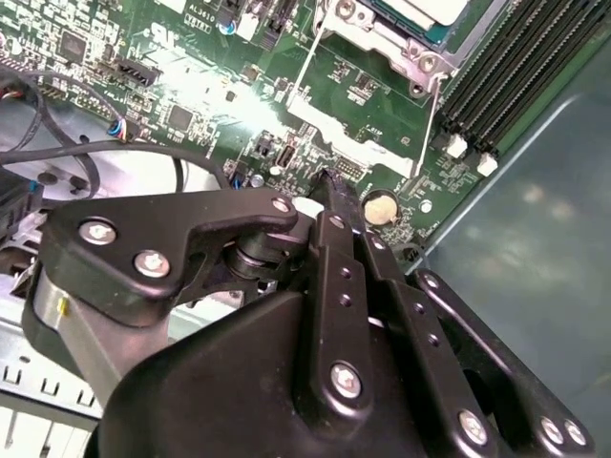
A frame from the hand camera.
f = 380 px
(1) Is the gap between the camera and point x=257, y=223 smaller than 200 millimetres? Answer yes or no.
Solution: yes
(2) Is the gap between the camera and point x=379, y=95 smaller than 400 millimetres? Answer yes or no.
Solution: yes
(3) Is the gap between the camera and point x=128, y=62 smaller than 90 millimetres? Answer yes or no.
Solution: no
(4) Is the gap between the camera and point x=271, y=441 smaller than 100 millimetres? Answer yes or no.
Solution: yes
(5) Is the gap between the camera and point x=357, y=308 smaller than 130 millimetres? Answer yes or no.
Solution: yes
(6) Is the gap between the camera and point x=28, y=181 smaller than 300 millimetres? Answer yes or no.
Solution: yes
